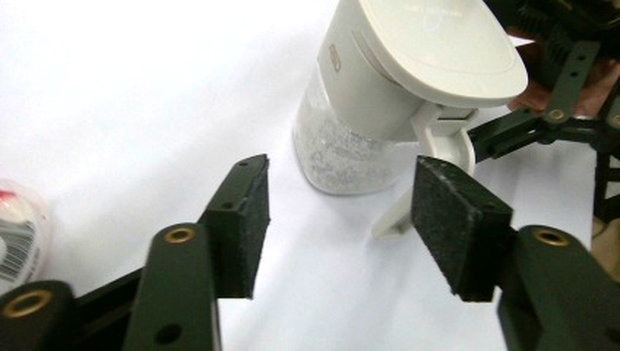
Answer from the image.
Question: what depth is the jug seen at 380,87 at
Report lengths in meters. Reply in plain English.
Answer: I'd say 0.13 m.

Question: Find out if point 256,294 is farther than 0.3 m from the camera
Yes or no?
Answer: No

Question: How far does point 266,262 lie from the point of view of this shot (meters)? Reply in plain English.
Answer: About 0.18 m from the camera.

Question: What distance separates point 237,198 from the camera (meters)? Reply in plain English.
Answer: Roughly 0.08 m.

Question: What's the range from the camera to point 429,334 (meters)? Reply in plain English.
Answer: Approximately 0.19 m.

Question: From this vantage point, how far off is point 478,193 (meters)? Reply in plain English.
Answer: 0.08 m from the camera.

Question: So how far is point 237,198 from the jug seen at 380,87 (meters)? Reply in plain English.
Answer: Around 0.08 m.

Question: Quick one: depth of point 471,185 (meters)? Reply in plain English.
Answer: 0.08 m from the camera.

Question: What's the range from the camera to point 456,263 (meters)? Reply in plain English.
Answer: 0.08 m from the camera.

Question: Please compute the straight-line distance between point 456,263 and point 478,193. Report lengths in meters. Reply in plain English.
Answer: Close to 0.02 m.

